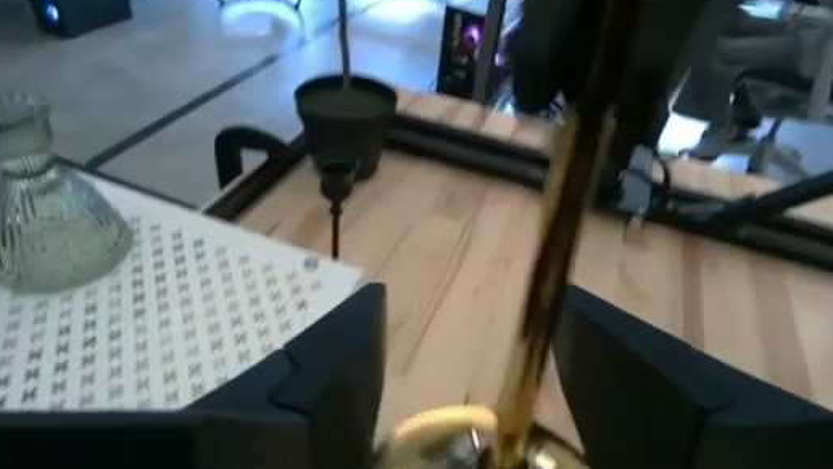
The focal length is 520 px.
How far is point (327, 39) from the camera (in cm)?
347.1
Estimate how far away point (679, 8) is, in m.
0.079
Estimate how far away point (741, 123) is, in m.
2.430
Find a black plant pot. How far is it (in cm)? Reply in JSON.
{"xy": [343, 116], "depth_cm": 60.4}
